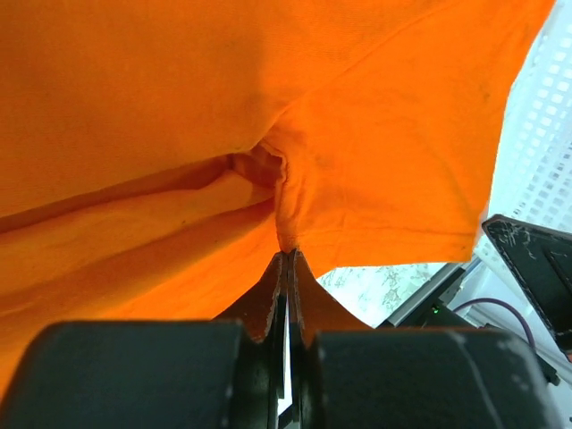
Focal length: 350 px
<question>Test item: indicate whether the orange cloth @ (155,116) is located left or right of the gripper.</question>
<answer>left</answer>
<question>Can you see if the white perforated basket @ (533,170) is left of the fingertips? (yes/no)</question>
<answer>No.</answer>
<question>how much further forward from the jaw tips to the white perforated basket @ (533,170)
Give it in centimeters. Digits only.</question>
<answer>18.0</answer>
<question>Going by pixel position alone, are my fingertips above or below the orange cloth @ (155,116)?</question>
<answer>Below.</answer>
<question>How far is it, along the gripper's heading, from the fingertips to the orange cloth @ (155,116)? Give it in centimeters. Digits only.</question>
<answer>0.6</answer>
